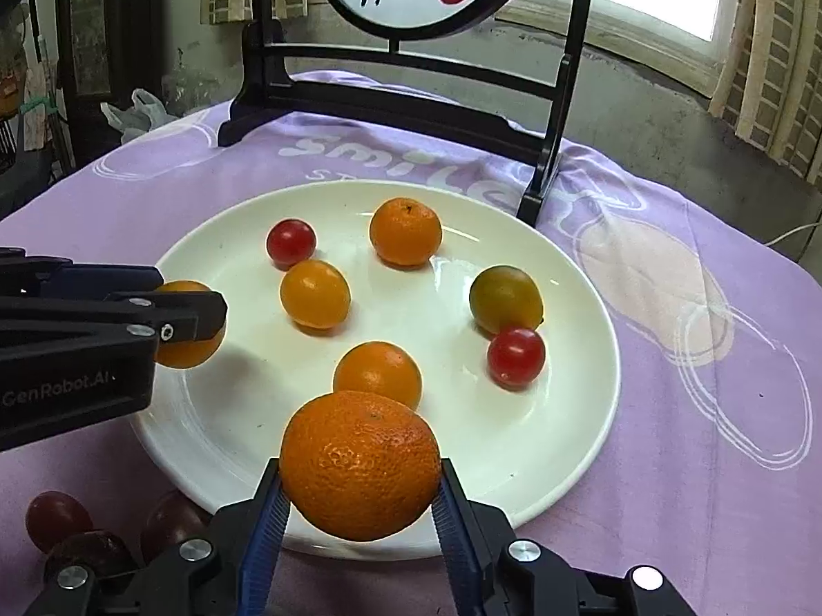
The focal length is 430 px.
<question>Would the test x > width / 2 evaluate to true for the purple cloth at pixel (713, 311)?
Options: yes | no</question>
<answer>yes</answer>
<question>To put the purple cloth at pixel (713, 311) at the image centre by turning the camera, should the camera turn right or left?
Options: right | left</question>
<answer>right</answer>
